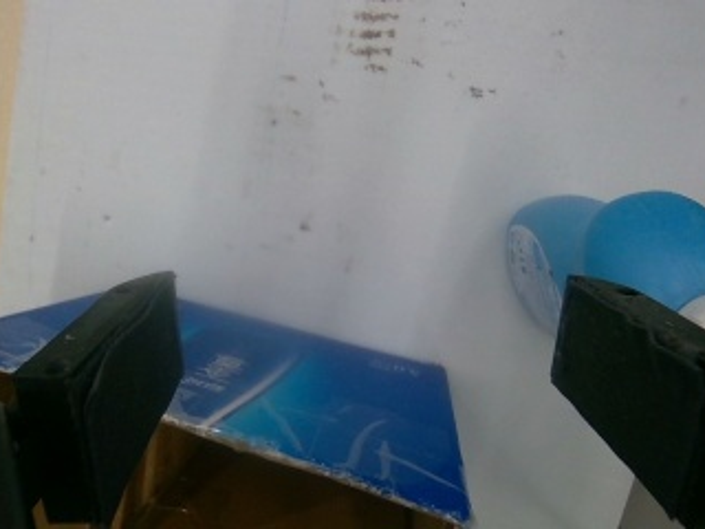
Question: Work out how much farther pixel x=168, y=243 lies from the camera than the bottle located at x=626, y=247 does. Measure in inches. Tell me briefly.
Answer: 7.1 in.

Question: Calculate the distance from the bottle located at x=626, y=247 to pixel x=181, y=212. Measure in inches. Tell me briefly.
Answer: Estimated: 11.2 in.

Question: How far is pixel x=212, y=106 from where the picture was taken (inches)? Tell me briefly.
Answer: Depth: 13.3 in.

